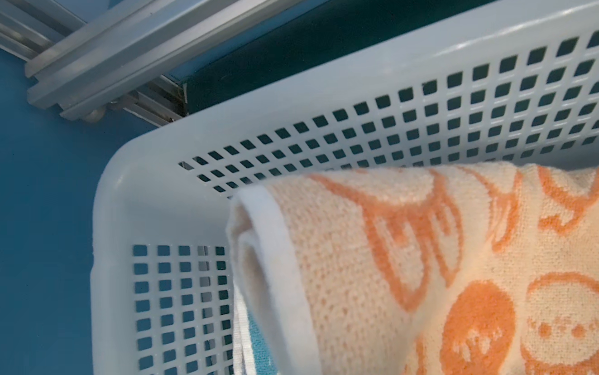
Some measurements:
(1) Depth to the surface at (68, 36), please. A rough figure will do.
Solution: 26 centimeters
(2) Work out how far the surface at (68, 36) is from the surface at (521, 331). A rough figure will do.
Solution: 34 centimeters
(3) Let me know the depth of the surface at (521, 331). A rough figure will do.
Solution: 12 centimeters
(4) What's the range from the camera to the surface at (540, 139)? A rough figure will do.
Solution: 16 centimeters
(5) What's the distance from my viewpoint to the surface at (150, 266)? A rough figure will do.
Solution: 20 centimeters
